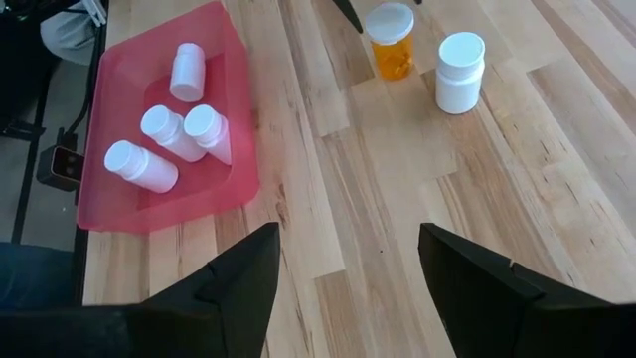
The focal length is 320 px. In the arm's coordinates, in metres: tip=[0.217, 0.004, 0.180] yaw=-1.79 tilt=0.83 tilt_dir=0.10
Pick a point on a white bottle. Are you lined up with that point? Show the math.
White bottle: pixel (462, 48)
Going straight down, the gripper lands at: (412, 286)
Gap right in the picture ≈ 0.067 m
Gap up in the picture ≈ 0.177 m
Picture right, in the arm's axes = (cos(yaw), sin(yaw)) = (cos(-1.79), sin(-1.79)) = (-0.217, -0.976)
Picture up, in the arm's axes = (-sin(yaw), cos(yaw)) = (0.976, -0.217)
Move = gap right × picture right + gap up × picture up = 0.067 × (-0.217, -0.976) + 0.177 × (0.976, -0.217) = (0.158, -0.104) m
Target = tip + move = (0.217, 0.004) + (0.158, -0.104) = (0.375, -0.100) m
Length of the move = √(0.158² + (-0.104)²) = 0.189 m
Lined up (within 0.02 m)? 0.189 ≥ 0.02, so no
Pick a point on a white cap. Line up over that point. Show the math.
White cap: pixel (390, 21)
Going straight down, the gripper lands at: (412, 286)
Gap right in the picture ≈ 0.012 m (as if seen from straight overhead; perspective puts the point's pixel left of the landing spot)
Gap up in the picture ≈ 0.230 m
Picture right, in the arm's axes = (cos(yaw), sin(yaw)) = (cos(-1.79), sin(-1.79)) = (-0.217, -0.976)
Picture up, in the arm's axes = (-sin(yaw), cos(yaw)) = (0.976, -0.217)
Move = gap right × picture right + gap up × picture up = 0.012 × (-0.217, -0.976) + 0.230 × (0.976, -0.217) = (0.222, -0.062) m
Target = tip + move = (0.217, 0.004) + (0.222, -0.062) = (0.439, -0.058) m
Length of the move = √(0.222² + (-0.062)²) = 0.230 m
Lined up to begin with (within 0.02 m)? 0.230 ≥ 0.02, so no
